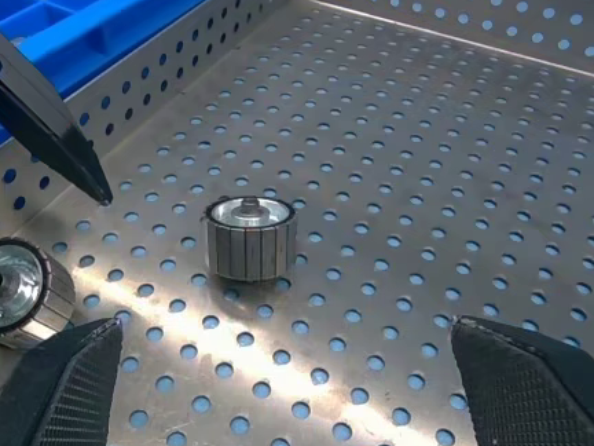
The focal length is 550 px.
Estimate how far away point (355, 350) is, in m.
0.213
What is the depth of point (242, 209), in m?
0.222
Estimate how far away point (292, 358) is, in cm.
20.9
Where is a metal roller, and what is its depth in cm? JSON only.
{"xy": [250, 229], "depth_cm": 20.9}
